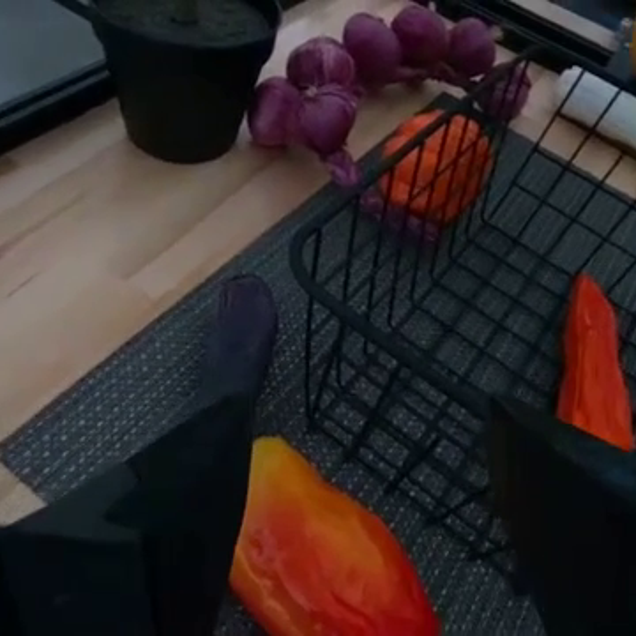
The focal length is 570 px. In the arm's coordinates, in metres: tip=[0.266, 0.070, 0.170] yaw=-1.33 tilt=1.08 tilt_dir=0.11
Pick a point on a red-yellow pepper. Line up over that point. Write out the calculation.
Red-yellow pepper: pixel (324, 580)
Where the gripper would land: (270, 605)
Error right in the picture ~ 0.018 m
Error up in the picture ~ 0.007 m
Picture right, in the arm's axes = (cos(yaw), sin(yaw)) = (cos(-1.33), sin(-1.33)) = (0.238, -0.971)
Picture up, in the arm's axes = (-sin(yaw), cos(yaw)) = (0.971, 0.238)
Move = error right * picture right + error up * picture up = 0.018 * (0.238, -0.971) + 0.007 * (0.971, 0.238) = (0.011, -0.016) m
Target = tip + move = (0.266, 0.070) + (0.011, -0.016) = (0.277, 0.054) m
Distance to move = sqrt(0.011**2 + (-0.016)**2) = 0.019 m
Lined up already (within 0.02 m)? 0.019 < 0.02, so yes
